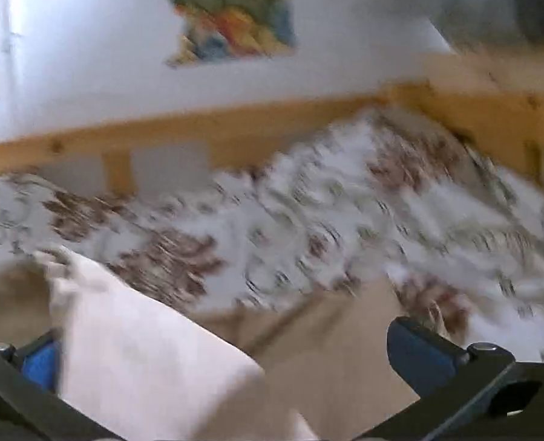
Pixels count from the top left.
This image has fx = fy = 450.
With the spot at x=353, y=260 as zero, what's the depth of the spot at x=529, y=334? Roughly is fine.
Approx. -9 in.
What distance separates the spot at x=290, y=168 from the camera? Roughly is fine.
Approx. 25 in.
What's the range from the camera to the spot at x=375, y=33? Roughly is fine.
Approx. 31 in.
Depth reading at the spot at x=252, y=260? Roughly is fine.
Approx. 21 in.
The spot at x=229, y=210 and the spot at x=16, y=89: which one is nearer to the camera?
The spot at x=229, y=210.
